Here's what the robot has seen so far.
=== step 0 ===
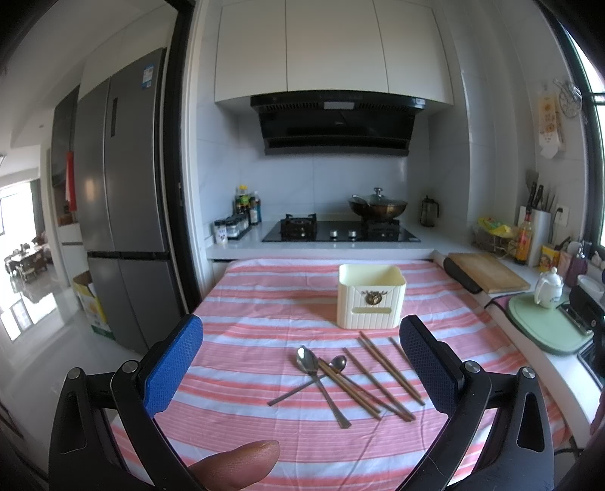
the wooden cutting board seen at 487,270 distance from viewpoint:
61.6 centimetres
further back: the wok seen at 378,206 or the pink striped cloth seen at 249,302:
the wok
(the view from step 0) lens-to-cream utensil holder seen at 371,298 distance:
50.9 centimetres
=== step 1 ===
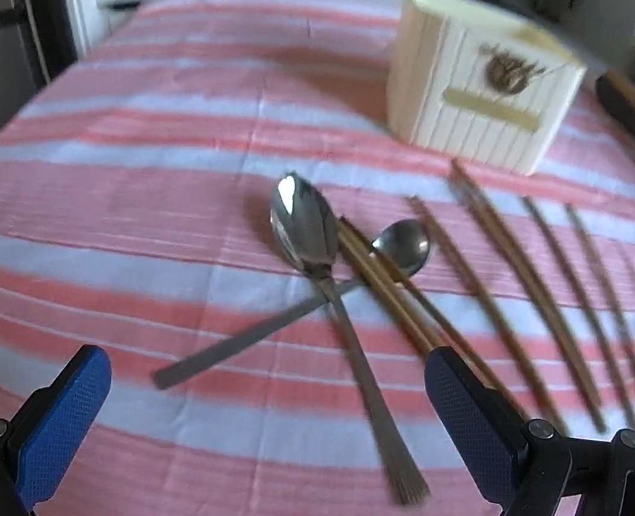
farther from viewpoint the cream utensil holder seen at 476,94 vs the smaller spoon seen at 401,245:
the cream utensil holder
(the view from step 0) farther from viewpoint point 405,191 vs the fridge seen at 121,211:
point 405,191
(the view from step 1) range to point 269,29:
46.6 centimetres
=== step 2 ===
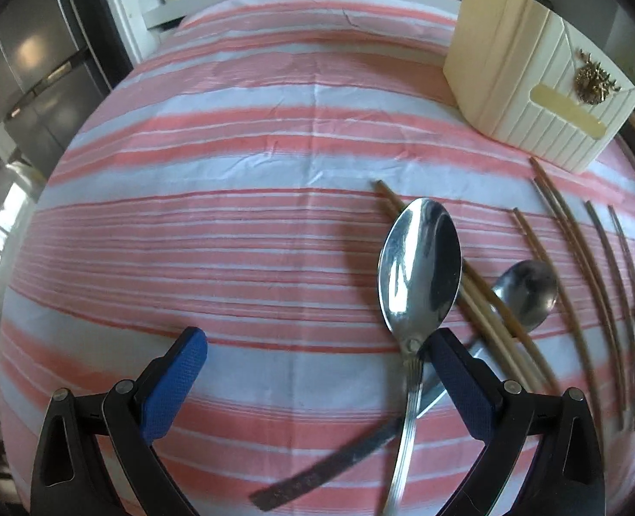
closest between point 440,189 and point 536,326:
point 536,326
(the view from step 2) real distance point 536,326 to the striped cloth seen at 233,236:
16.3 centimetres
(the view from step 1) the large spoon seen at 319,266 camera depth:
22.2 centimetres
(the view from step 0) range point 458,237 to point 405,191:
51.0 centimetres
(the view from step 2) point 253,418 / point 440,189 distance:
15.3 centimetres
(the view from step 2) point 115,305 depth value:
11.4 centimetres
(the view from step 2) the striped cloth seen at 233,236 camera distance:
12.9 centimetres
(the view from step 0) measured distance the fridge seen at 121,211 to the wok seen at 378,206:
130.5 centimetres
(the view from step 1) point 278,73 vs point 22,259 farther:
point 278,73
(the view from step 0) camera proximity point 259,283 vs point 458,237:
point 259,283
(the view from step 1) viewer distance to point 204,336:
18.7 centimetres
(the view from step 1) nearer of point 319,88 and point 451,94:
point 451,94
